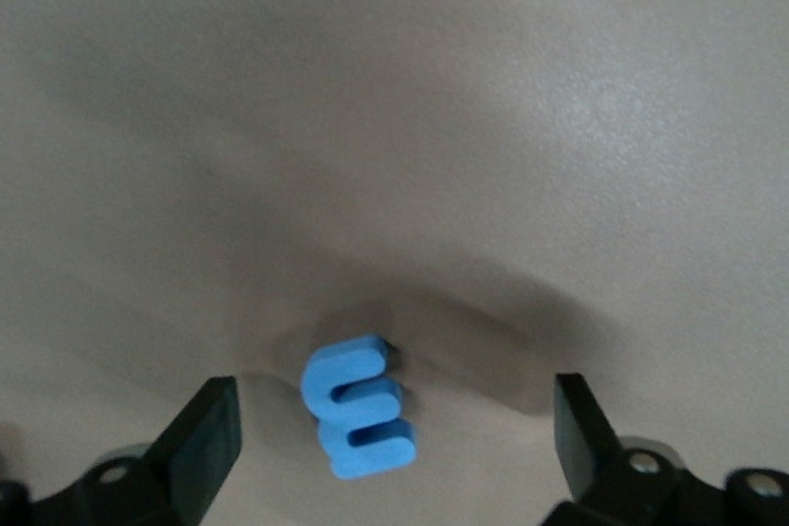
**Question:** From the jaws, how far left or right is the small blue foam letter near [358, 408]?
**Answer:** 0.9 centimetres left

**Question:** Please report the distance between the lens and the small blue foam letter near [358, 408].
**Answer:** 14.4 centimetres

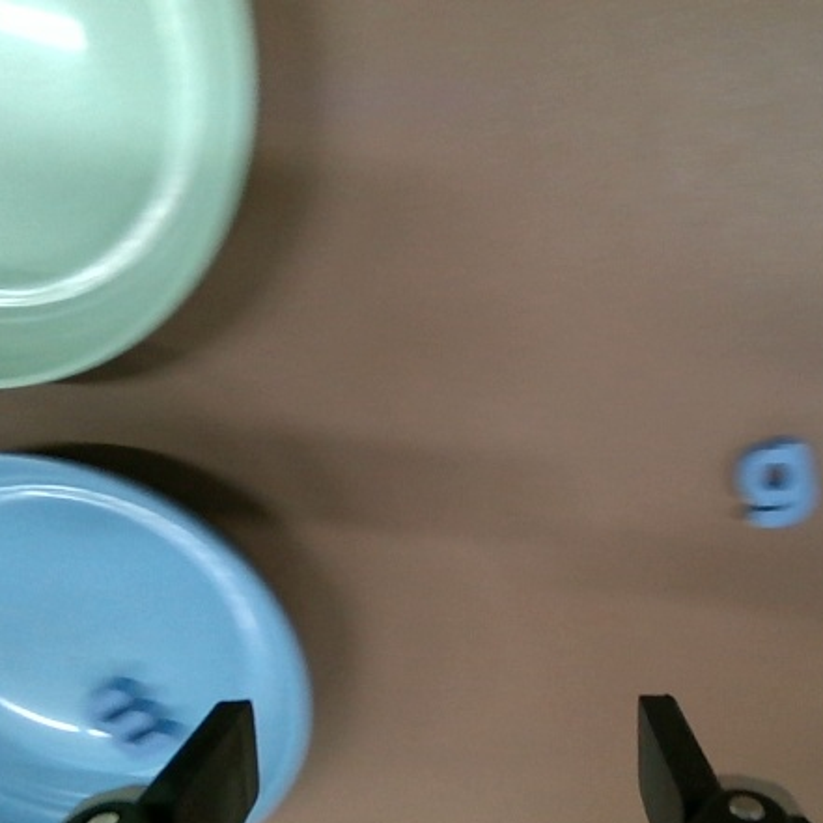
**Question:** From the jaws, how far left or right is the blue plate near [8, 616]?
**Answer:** 17.8 centimetres left

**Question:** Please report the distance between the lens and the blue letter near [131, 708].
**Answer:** 29.0 centimetres

